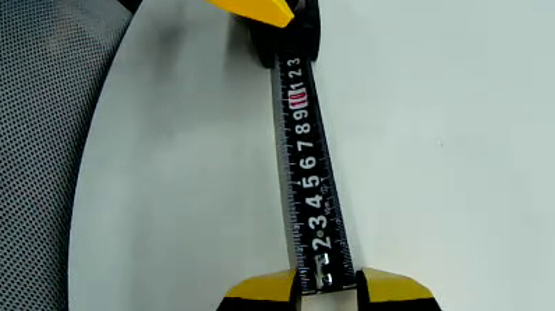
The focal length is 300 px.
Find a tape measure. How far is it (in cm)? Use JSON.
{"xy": [314, 218], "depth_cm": 12.6}
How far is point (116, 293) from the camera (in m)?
0.118
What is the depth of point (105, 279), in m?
0.122
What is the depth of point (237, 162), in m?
0.158
